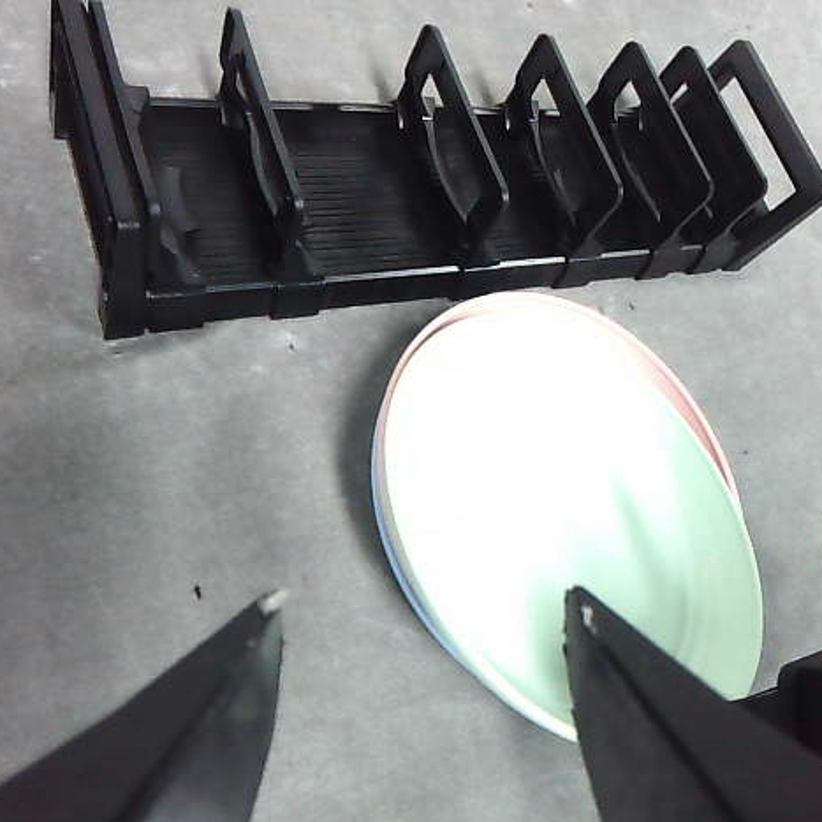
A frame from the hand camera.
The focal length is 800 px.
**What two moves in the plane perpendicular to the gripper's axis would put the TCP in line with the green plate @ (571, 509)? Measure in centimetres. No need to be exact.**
7 cm to the right, 11 cm down.

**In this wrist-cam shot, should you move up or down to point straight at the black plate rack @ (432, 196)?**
Up.

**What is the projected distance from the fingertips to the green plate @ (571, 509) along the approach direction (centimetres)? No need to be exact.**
~26 cm.

